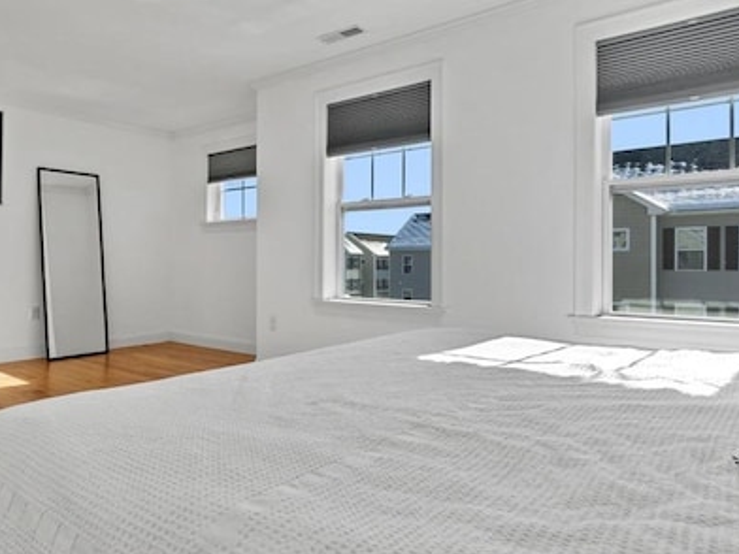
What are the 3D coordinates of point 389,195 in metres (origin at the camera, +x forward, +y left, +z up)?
(4.15, -0.13, 0.61)

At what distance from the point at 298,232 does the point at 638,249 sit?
7.78 feet

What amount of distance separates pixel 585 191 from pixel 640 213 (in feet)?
1.01

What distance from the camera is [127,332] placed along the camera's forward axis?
5781 mm

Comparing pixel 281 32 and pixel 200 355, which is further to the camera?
pixel 200 355

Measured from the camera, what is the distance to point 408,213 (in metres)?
4.09

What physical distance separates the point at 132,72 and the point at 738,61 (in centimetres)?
389

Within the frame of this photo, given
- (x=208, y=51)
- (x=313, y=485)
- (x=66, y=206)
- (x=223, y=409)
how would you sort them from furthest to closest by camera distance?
(x=66, y=206) > (x=208, y=51) > (x=223, y=409) > (x=313, y=485)

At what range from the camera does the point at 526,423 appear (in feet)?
3.70

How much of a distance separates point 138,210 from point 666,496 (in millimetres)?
5965

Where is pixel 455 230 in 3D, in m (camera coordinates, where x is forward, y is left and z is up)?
(3.64, -0.53, 0.30)

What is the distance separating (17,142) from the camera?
4.85 metres

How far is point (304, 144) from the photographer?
437cm

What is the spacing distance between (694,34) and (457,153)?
133 centimetres

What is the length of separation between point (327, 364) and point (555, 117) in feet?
7.50

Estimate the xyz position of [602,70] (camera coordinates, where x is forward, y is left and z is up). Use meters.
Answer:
(3.17, -1.25, 1.13)

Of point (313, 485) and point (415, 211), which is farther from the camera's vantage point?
point (415, 211)

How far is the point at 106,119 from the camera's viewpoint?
17.9ft

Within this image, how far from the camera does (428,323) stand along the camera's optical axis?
3.79m

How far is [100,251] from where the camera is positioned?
5424mm

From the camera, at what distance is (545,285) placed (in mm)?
3301

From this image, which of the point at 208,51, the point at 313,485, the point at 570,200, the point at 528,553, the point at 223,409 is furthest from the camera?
the point at 208,51

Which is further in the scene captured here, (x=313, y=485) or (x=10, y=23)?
(x=10, y=23)
